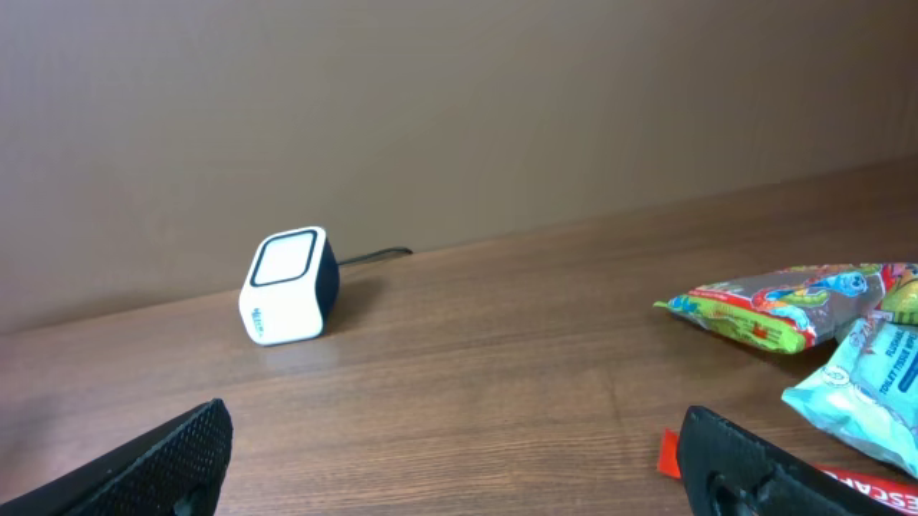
Input: How far ahead of your fingertips is the colourful candy bag at pixel <855, 399>, counting only the way the gripper faces?
A: 1.2 cm B: 5.7 cm C: 2.6 cm D: 12.5 cm
Output: D
Input: What lateral offset do the fingertips have to make up to be aligned with the colourful candy bag at pixel <855, 399>?
A: right: 21.7 cm B: left: 21.7 cm
Output: A
